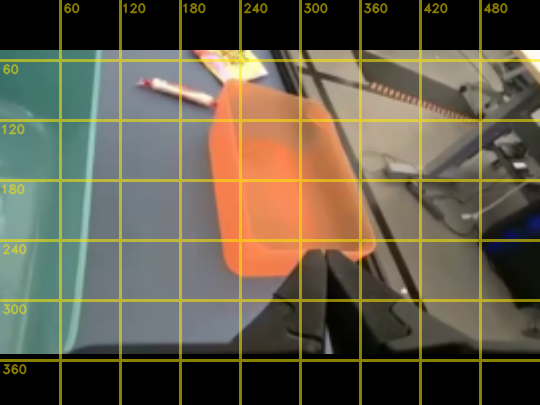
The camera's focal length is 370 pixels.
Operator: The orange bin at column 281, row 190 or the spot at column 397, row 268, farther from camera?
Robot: The spot at column 397, row 268.
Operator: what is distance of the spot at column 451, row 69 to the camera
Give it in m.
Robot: 3.53 m.
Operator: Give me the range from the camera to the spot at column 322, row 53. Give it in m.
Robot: 2.46 m.
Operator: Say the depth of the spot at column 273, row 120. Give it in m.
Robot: 0.40 m.
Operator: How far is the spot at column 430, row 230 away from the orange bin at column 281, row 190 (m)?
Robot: 1.78 m.
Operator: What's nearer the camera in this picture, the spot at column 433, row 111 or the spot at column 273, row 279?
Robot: The spot at column 273, row 279.
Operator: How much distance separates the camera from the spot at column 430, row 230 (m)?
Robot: 1.95 m.
